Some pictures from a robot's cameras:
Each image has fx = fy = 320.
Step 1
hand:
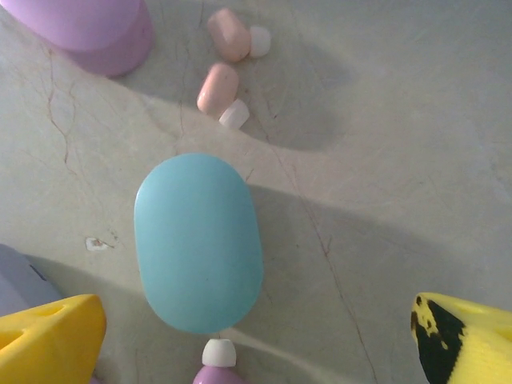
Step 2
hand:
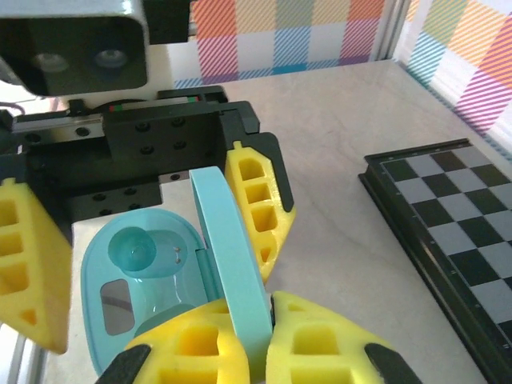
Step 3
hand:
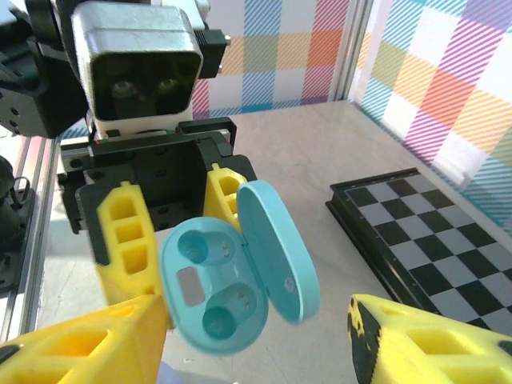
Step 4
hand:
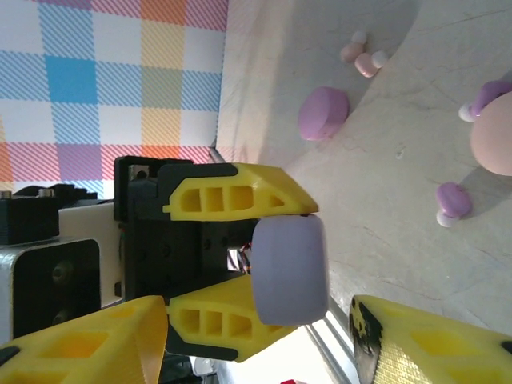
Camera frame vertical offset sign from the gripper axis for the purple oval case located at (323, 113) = up
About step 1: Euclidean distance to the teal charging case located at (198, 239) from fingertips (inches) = 1.1
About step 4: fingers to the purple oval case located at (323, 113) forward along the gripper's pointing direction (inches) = 8.7
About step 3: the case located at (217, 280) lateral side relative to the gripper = left
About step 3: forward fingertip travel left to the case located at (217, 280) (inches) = 1.3
